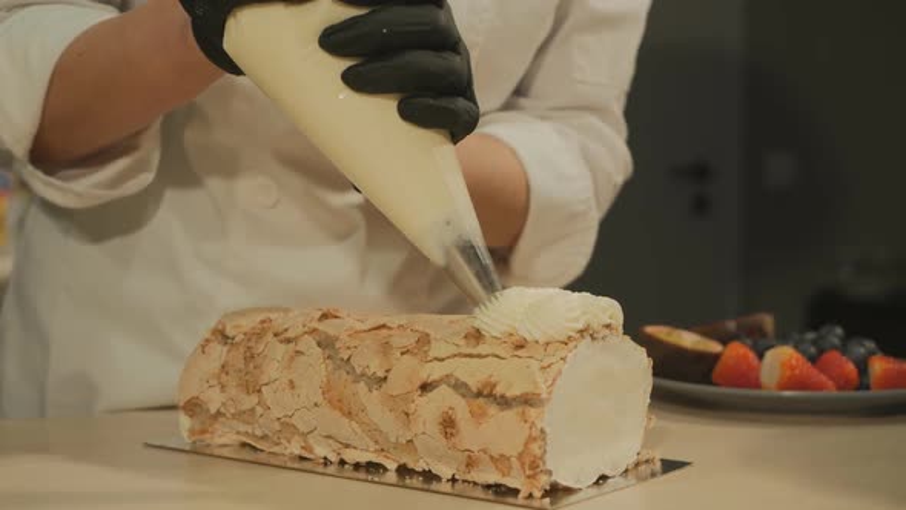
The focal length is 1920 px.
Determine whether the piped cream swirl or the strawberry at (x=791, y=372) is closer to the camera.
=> The piped cream swirl.
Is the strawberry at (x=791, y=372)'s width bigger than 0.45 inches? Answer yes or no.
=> Yes.
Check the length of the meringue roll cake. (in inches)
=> About 10.2 inches.
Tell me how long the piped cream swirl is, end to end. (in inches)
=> About 3.1 inches.
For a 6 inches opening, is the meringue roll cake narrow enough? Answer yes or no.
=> Yes.
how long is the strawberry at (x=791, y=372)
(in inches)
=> About 2.0 inches.
